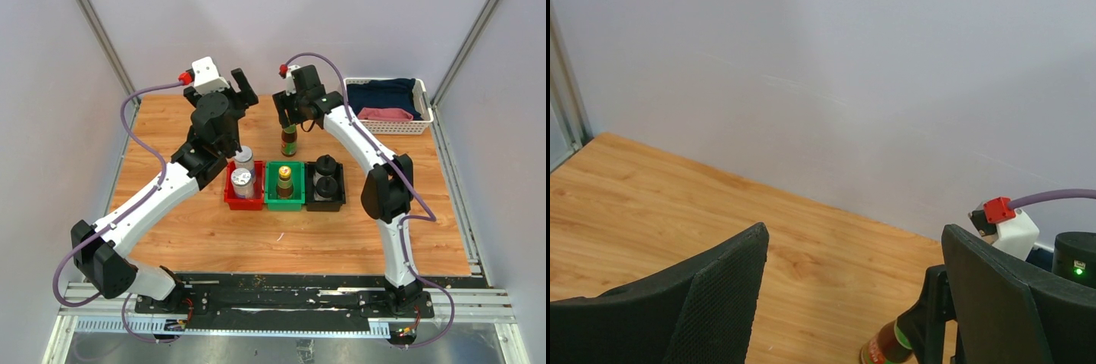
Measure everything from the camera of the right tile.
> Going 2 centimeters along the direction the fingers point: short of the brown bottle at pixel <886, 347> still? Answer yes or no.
yes
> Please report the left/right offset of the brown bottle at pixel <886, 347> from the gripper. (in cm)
3.6 centimeters right
